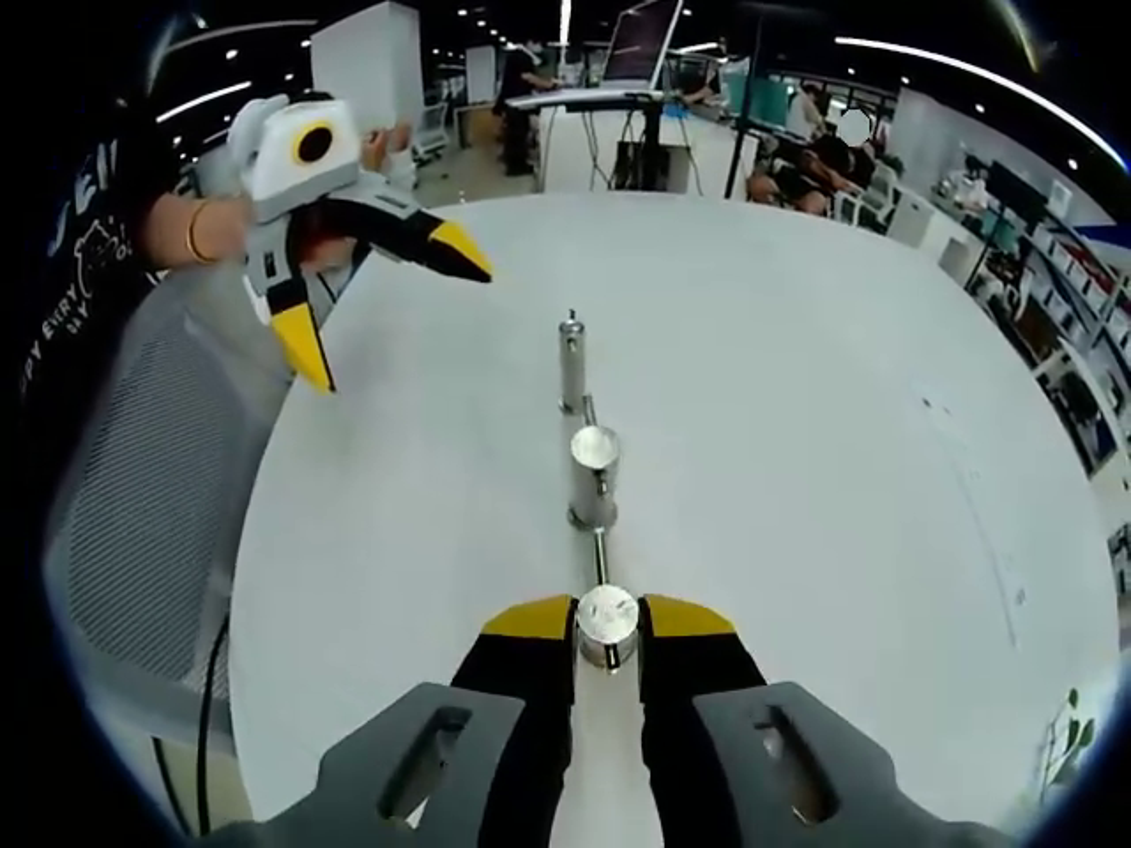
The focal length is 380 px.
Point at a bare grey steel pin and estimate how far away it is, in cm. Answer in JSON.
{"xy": [594, 446], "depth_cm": 14.2}
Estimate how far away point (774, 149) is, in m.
1.687
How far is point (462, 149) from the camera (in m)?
3.763
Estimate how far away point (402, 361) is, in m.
0.265
